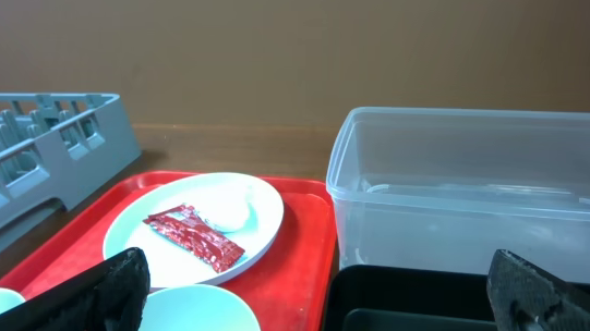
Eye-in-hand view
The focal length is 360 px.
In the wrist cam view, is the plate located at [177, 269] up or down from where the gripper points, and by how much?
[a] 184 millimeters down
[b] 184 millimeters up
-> a
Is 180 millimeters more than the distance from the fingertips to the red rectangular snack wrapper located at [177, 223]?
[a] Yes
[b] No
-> b
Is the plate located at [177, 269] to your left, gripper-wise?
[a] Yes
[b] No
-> a
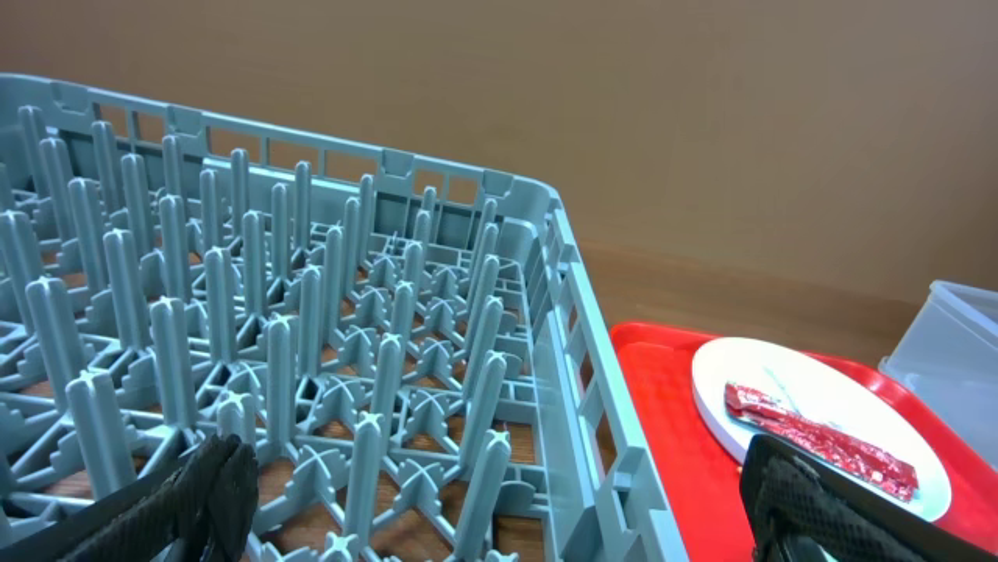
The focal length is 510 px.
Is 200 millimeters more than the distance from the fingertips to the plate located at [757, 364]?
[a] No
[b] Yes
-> a
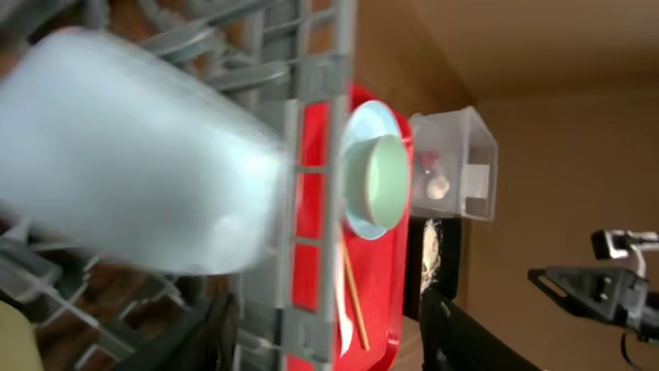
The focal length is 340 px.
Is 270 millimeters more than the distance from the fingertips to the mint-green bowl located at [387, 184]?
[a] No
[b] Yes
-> a
